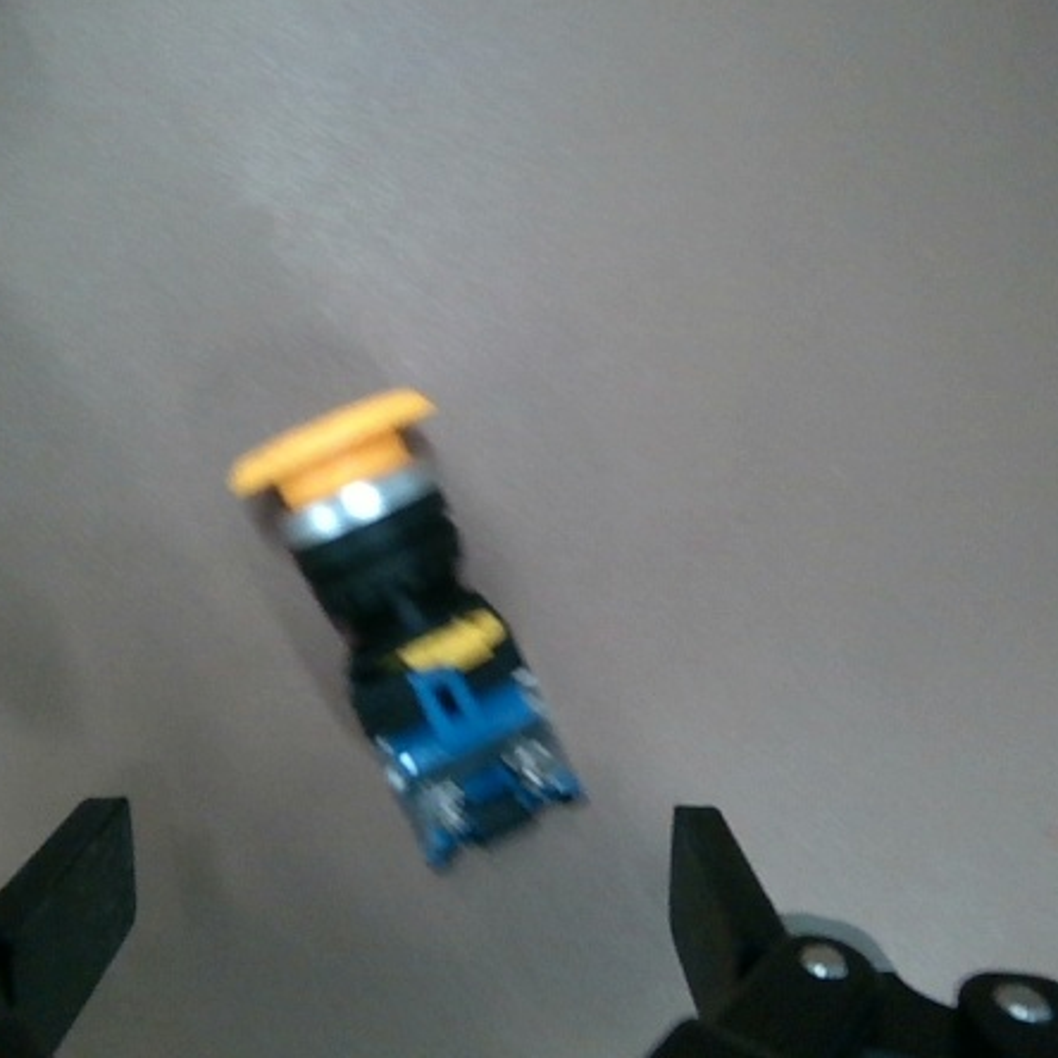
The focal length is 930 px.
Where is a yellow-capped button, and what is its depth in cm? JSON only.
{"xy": [401, 627], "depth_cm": 15.6}
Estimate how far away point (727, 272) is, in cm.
18.8
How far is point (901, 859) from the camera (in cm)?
19.4
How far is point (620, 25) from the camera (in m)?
0.18
